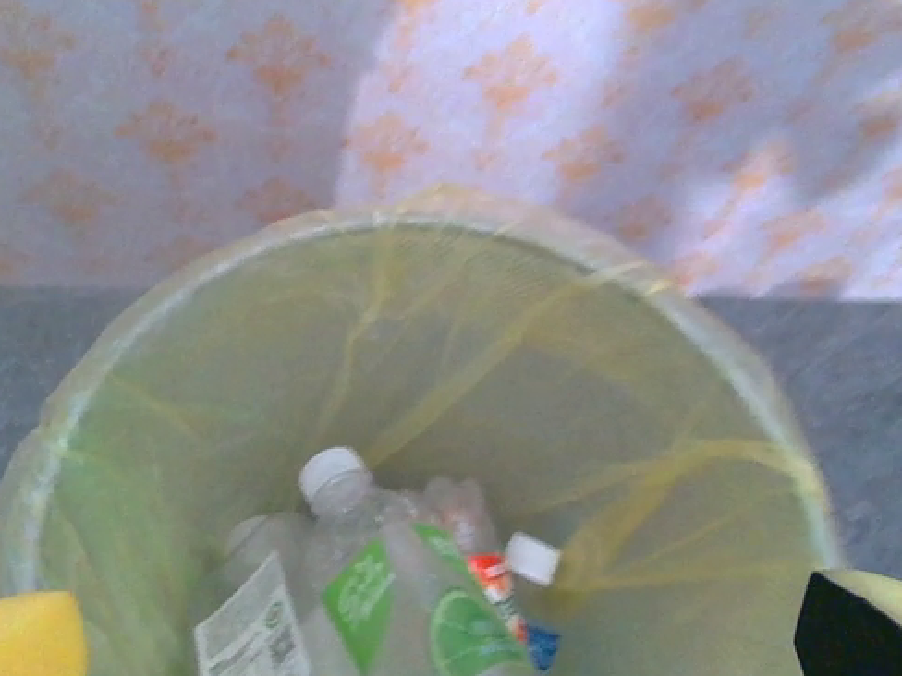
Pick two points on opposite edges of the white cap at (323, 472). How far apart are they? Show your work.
Real size ≈ 3.3 cm
Endpoints: (300, 485), (357, 455)
Apparent size = √((357 − 300)² + (485 − 455)²) = 64 px
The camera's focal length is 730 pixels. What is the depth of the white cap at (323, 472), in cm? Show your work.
Distance from the camera = focal length × real size / apparent size = 730 × 3.3 / 64 = 37.6 cm
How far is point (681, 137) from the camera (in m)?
0.517
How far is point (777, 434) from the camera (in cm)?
26.7
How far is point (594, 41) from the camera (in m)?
0.442
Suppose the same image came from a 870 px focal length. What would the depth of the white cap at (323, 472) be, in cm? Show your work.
Distance from the camera = focal length × real size / apparent size = 870 × 3.3 / 64 = 44.9 cm
